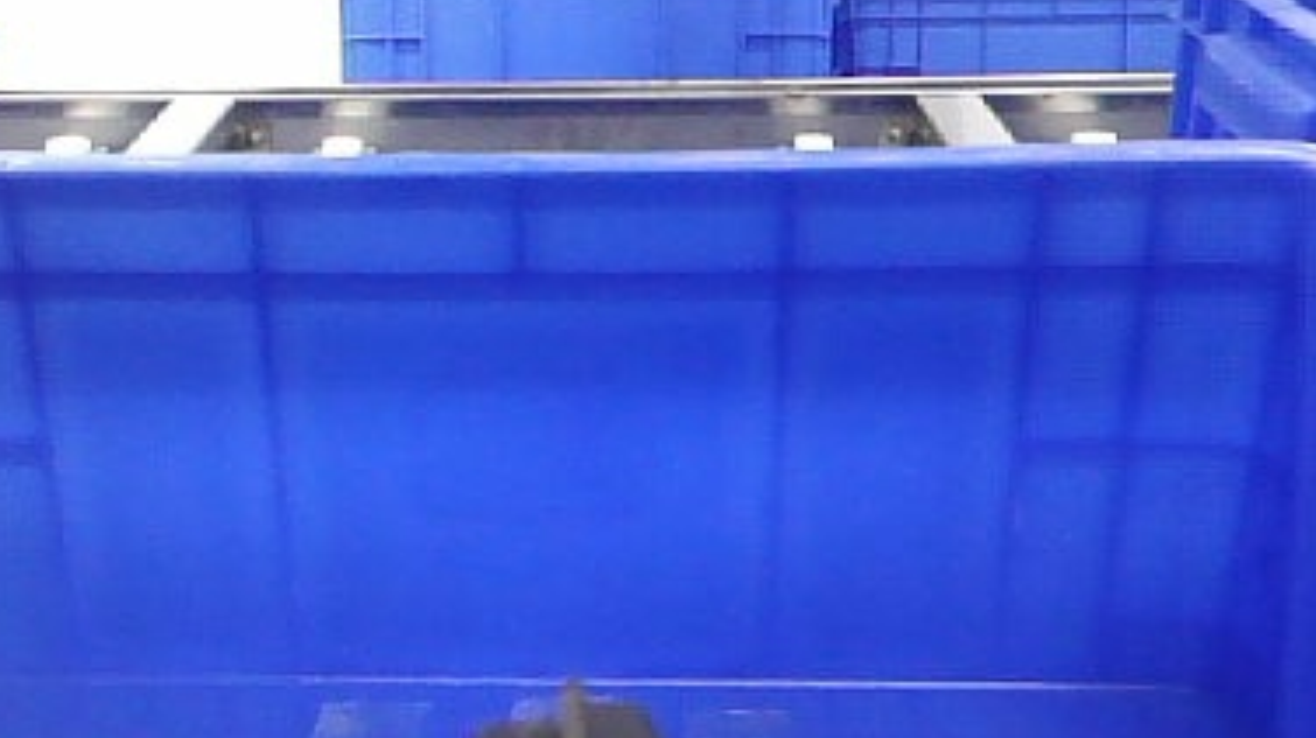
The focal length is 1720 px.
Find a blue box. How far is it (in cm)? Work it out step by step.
Pixel: (736, 8)
Edges: (345, 12), (831, 7)
Span in pixels = sqrt((831 - 345)^2 + (12 - 7)^2) = 486 px
Real span: about 42.0 cm
Distance = focal length * real span / span in pixels = 1720 * 42.0 / 486 = 148.6 cm
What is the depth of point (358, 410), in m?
0.474
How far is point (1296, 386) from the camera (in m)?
0.446
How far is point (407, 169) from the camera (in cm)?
44.7
